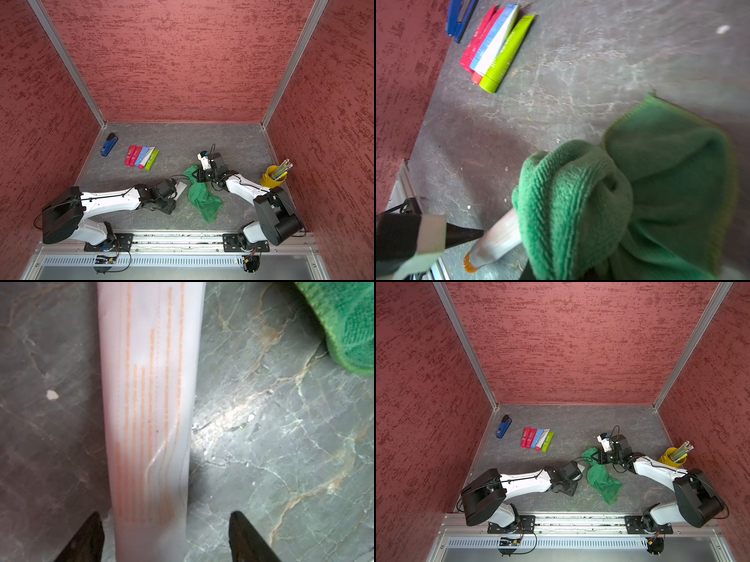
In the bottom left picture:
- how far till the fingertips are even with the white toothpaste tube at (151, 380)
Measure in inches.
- 0.5 in
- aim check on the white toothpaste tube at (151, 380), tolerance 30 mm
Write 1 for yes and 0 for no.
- 0
